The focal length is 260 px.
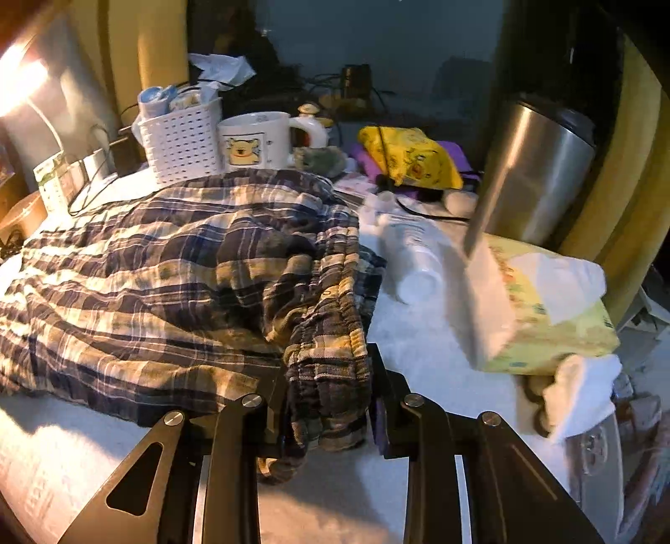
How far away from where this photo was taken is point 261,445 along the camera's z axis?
62 millimetres

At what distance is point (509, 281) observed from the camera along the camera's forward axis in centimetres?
12.6

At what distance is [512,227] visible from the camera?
0.167 metres

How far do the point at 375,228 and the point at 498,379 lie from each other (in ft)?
0.547

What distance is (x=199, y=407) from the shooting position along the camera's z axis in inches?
4.08

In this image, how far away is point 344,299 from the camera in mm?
108

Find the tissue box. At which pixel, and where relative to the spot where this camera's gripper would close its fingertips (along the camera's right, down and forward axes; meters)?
[540,310], offset (0.114, -0.023, -0.023)

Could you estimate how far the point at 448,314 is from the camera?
0.572ft

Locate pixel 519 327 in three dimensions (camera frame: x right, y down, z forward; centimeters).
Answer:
(9.8, 2.2, 10.7)

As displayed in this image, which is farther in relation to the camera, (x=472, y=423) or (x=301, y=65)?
(x=301, y=65)

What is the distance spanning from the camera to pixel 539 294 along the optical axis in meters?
0.111

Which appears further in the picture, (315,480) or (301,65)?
(301,65)

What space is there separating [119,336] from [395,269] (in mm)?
196

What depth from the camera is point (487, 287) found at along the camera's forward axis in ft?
0.488

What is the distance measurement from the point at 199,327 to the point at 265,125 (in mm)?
250

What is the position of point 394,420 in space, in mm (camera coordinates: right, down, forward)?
(19, 42, 70)

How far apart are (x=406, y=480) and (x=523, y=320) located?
4.08 inches

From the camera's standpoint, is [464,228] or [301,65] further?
[301,65]
